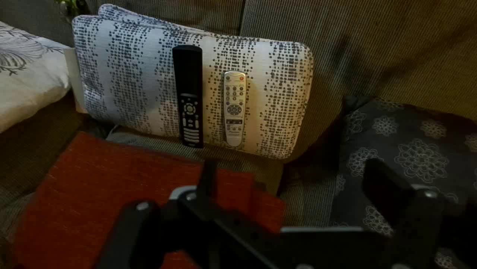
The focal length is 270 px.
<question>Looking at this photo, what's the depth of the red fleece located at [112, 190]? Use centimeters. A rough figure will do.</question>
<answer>56 centimeters</answer>
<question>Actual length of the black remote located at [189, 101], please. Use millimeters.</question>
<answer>228 millimeters</answer>
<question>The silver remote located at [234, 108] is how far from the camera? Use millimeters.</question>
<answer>579 millimeters</answer>
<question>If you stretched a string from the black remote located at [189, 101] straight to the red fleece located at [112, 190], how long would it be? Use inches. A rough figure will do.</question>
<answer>9 inches</answer>
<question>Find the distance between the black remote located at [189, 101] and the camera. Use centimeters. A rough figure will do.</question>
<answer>58 centimeters</answer>
